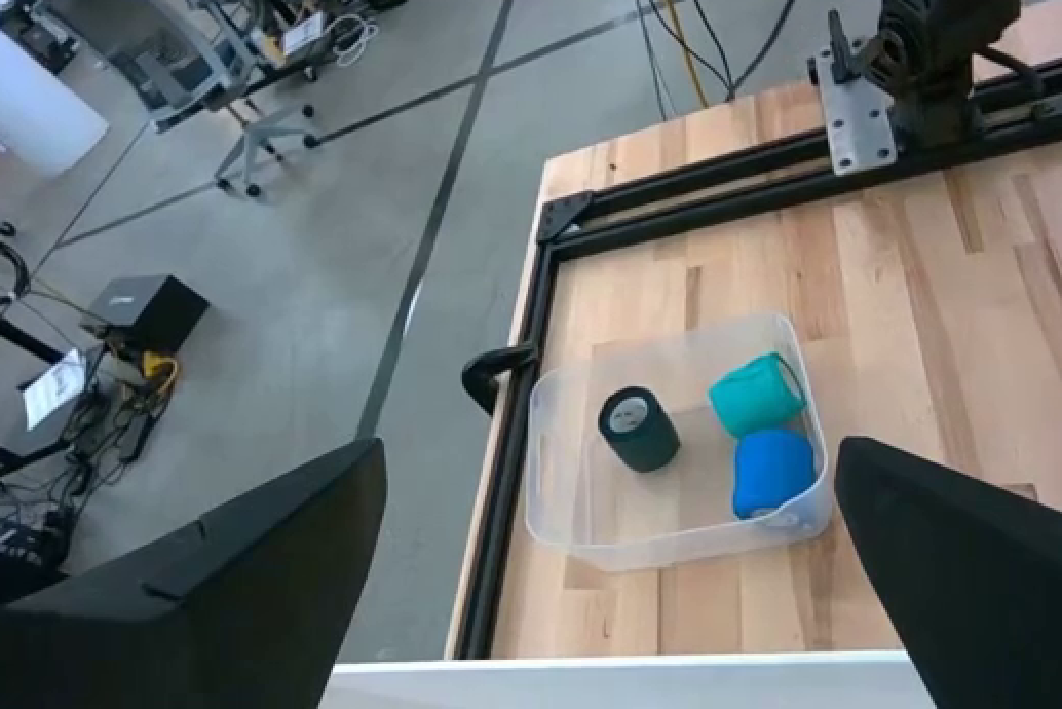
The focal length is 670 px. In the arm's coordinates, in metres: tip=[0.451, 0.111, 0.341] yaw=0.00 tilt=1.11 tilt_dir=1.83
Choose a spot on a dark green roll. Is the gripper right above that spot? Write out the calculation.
Dark green roll: at (637, 430)
Where the gripper would land: (793, 661)
Error right in the picture ≈ -0.096 m
Error up in the picture ≈ 0.201 m
Picture right, in the arm's axes = (cos(yaw), sin(yaw)) = (cos(0.00), sin(0.00)) = (1.000, 0.000)
Picture up, in the arm's axes = (-sin(yaw), cos(yaw)) = (0.000, 1.000)
Move = error right · picture right + error up · picture up = -0.096 · (1.000, 0.000) + 0.201 · (0.000, 1.000) = (-0.096, 0.201) m
Target = tip + move = (0.451, 0.111) + (-0.096, 0.201) = (0.355, 0.312) m
Length of the move = √((-0.096)² + 0.201²) = 0.223 m
Lined up (within 0.02 m)? 0.223 ≥ 0.02, so no
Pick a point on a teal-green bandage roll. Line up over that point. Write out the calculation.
Teal-green bandage roll: at (756, 399)
Where the gripper would land: (793, 661)
Error right in the picture ≈ -0.014 m
Error up in the picture ≈ 0.208 m
Picture right, in the arm's axes = (cos(yaw), sin(yaw)) = (cos(0.00), sin(0.00)) = (1.000, 0.000)
Picture up, in the arm's axes = (-sin(yaw), cos(yaw)) = (0.000, 1.000)
Move = error right · picture right + error up · picture up = -0.014 · (1.000, 0.000) + 0.208 · (0.000, 1.000) = (-0.014, 0.208) m
Target = tip + move = (0.451, 0.111) + (-0.014, 0.208) = (0.437, 0.319) m
Length of the move = √((-0.014)² + 0.208²) = 0.208 m
Lined up before moving (within 0.02 m)? 0.208 ≥ 0.02, so no
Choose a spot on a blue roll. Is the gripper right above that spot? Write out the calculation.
Blue roll: at (775, 453)
Where the gripper would land: (793, 661)
Error right in the picture ≈ -0.011 m
Error up in the picture ≈ 0.169 m
Picture right, in the arm's axes = (cos(yaw), sin(yaw)) = (cos(0.00), sin(0.00)) = (1.000, 0.000)
Picture up, in the arm's axes = (-sin(yaw), cos(yaw)) = (0.000, 1.000)
Move = error right · picture right + error up · picture up = -0.011 · (1.000, 0.000) + 0.169 · (0.000, 1.000) = (-0.011, 0.169) m
Target = tip + move = (0.451, 0.111) + (-0.011, 0.169) = (0.440, 0.280) m
Length of the move = √((-0.011)² + 0.169²) = 0.169 m
Lined up (within 0.02 m)? 0.169 ≥ 0.02, so no
